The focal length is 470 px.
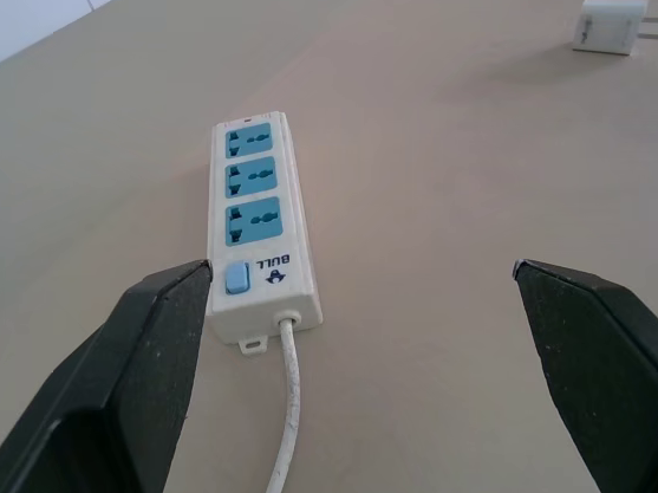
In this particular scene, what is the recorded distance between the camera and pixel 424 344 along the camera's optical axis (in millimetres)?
242

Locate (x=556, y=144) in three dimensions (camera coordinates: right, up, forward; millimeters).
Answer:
(160, 72, 330)

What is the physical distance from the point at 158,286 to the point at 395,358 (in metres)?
0.18

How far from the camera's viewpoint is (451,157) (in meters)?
0.33

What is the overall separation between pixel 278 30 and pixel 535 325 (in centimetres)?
48.7

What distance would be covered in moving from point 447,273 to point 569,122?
0.17 meters

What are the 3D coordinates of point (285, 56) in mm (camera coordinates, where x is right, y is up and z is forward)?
(-44, 189, 461)

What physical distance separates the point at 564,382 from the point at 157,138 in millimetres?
380

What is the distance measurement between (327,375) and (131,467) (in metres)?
0.18

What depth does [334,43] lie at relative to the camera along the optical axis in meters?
0.47

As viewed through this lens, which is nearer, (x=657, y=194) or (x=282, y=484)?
(x=282, y=484)

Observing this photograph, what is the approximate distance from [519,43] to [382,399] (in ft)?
1.17

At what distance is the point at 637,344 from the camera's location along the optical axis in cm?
6.7

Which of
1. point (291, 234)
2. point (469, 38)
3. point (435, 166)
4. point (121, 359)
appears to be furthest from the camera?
point (469, 38)

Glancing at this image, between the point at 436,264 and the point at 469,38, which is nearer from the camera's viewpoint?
the point at 436,264

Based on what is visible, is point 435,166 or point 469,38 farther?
point 469,38

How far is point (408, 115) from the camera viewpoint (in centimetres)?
37.1

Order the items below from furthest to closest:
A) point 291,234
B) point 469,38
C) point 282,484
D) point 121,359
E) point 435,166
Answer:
point 469,38, point 435,166, point 291,234, point 282,484, point 121,359

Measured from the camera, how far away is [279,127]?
1.029ft

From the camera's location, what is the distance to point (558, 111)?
353 millimetres

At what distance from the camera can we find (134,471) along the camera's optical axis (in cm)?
6.4

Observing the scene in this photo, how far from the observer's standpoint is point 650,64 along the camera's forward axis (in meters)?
0.38

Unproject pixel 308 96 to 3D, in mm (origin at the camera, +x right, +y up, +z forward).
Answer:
(-18, 132, 408)
